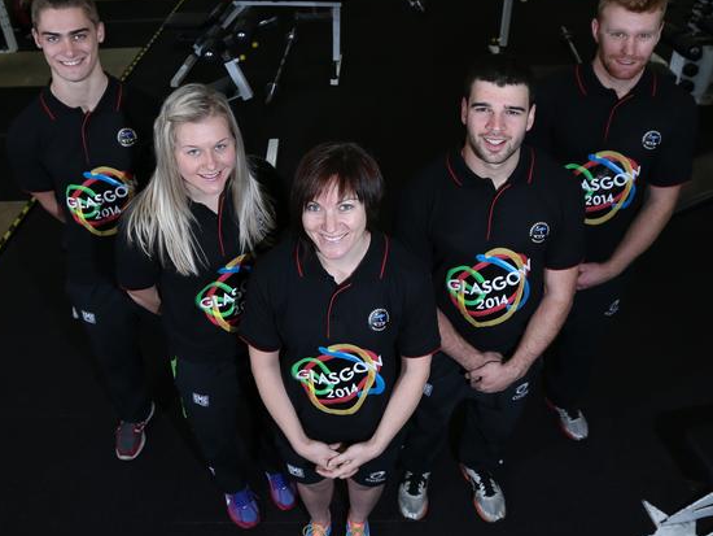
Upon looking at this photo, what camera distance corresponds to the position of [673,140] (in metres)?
2.01

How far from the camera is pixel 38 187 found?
215 cm

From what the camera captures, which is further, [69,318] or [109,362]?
[69,318]

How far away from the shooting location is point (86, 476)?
256 centimetres

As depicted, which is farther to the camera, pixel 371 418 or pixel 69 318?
pixel 69 318

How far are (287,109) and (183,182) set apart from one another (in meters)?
3.99

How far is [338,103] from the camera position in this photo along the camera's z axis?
221 inches

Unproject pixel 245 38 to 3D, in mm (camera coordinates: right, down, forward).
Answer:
(-919, -1903, 5222)

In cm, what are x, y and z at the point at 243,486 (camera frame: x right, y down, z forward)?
(-42, 81, 232)

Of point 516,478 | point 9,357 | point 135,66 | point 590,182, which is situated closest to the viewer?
point 590,182

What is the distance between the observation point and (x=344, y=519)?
239 centimetres

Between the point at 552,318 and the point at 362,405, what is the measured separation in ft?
2.13

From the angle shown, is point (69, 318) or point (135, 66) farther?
point (135, 66)

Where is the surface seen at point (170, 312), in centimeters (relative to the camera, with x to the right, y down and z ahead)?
(-56, 13, 190)

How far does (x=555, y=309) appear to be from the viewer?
191 cm

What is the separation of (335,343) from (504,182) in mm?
650

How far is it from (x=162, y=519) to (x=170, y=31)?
609 centimetres

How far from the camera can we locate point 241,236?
5.86ft

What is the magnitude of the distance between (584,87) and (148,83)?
16.3 feet

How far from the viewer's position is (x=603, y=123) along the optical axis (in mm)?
2022

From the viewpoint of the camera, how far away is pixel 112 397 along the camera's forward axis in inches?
107

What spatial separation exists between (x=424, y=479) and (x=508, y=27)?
5.75 metres

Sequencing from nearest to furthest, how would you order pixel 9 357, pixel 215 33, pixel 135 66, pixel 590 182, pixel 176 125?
pixel 176 125, pixel 590 182, pixel 9 357, pixel 215 33, pixel 135 66
